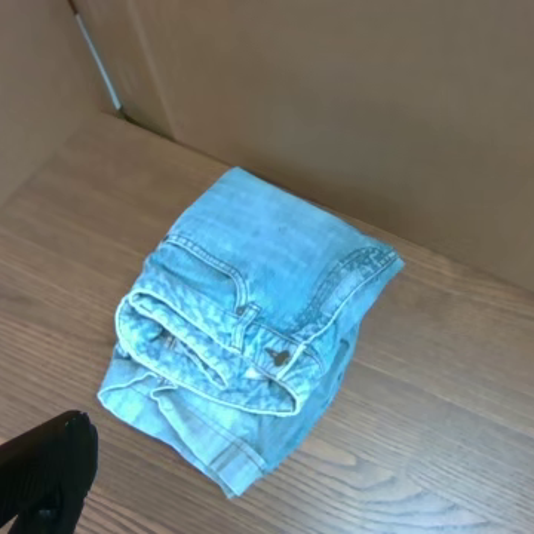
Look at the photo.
Question: Looking at the denim, how wide is it? Roughly is fine. Tell me briefly.
Answer: Probably around 21 centimetres.

Question: How far away does the denim sit from the point where this was shot? Roughly is fine. Tell me briefly.
Answer: Its depth is about 48 centimetres.

